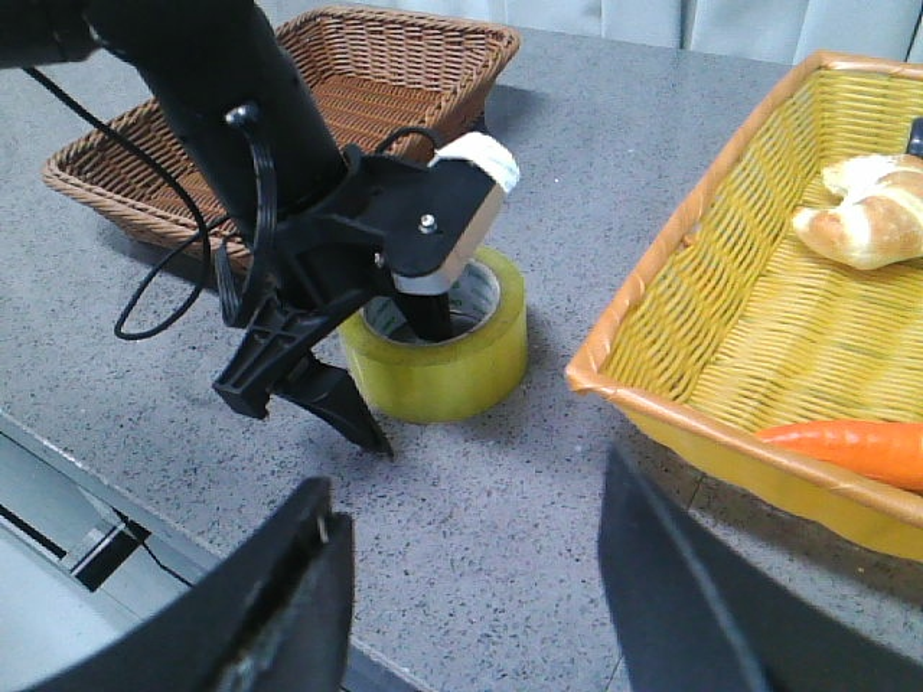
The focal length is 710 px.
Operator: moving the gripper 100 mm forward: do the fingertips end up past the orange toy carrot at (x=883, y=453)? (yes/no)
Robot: no
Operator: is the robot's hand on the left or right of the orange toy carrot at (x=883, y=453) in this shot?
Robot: left
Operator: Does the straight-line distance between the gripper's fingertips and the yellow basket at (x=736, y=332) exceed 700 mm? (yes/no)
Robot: no
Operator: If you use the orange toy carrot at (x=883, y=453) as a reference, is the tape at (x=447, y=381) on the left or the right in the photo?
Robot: left
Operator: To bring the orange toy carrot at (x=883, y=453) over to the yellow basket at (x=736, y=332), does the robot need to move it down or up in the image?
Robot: up
